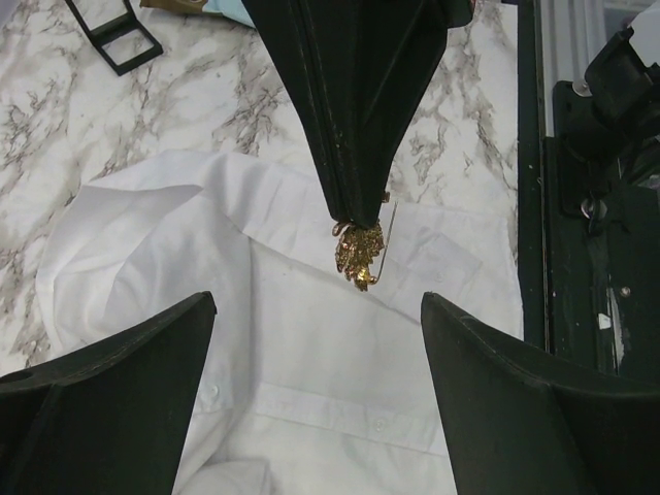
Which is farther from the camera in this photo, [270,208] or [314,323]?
[270,208]

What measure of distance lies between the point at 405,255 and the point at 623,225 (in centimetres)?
25.9

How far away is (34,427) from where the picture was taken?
0.203 ft

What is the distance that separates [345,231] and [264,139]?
0.368 metres

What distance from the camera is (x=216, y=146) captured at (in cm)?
48.4

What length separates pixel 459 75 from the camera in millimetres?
536

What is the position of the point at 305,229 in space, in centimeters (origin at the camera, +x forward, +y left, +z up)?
(43.2, 2.9, 2.5)

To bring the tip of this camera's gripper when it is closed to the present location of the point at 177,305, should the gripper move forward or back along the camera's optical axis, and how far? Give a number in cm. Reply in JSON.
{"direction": "back", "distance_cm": 2.0}

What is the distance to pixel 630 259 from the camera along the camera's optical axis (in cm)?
44.0

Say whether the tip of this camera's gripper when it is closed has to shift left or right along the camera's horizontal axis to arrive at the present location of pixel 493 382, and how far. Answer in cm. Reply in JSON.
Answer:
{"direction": "right", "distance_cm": 4.0}

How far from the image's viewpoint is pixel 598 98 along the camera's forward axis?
40.5 cm

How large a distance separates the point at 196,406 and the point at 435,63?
0.923ft

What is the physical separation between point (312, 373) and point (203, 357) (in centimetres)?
25.8

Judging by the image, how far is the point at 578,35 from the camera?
0.568 meters

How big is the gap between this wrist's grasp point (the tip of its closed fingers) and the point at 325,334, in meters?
0.259

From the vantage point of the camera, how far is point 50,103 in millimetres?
502

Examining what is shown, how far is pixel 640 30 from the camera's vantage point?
0.357 meters

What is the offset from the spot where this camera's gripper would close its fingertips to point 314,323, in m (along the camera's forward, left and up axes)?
(0.255, 0.012, -0.052)

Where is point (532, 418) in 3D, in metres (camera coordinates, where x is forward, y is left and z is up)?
(0.068, -0.034, -0.028)

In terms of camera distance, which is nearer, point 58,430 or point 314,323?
point 58,430

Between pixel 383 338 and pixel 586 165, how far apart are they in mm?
322

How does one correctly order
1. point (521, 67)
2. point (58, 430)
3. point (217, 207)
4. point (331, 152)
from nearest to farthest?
point (58, 430)
point (331, 152)
point (217, 207)
point (521, 67)

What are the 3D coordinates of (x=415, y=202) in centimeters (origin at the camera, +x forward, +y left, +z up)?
(46.2, -9.4, 5.7)

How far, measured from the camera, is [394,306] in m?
0.410

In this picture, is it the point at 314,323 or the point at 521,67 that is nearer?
the point at 314,323

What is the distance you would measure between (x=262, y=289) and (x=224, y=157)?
0.144 metres

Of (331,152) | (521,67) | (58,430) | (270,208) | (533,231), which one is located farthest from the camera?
(521,67)
